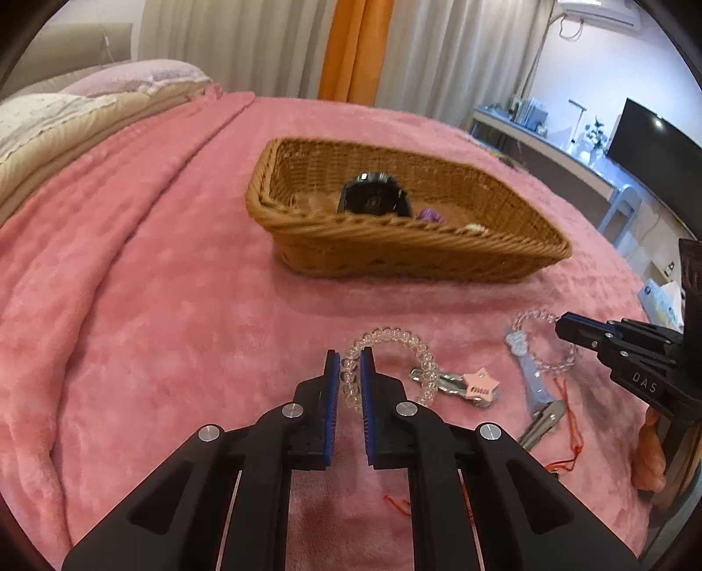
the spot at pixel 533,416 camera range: 13.3 cm.
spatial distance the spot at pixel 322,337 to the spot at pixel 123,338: 12.7 cm.
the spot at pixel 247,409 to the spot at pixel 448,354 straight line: 12.2 cm.
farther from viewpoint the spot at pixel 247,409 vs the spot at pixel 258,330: The spot at pixel 258,330.
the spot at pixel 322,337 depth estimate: 15.5 cm.
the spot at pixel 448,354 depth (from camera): 16.2 cm.
